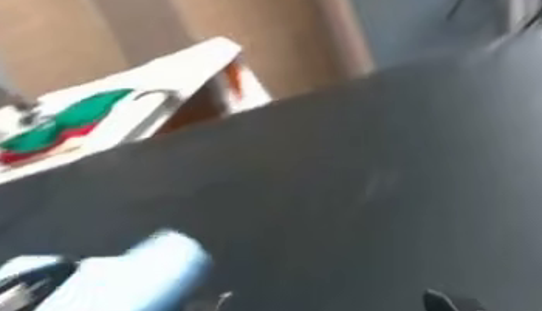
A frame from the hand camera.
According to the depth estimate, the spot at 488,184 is 37.7 centimetres from the camera.
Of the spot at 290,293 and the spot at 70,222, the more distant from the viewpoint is the spot at 70,222.
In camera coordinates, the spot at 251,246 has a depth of 42.2 centimetres.
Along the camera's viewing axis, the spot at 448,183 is 39.9 centimetres out.
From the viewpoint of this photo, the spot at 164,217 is 52.9 centimetres away.
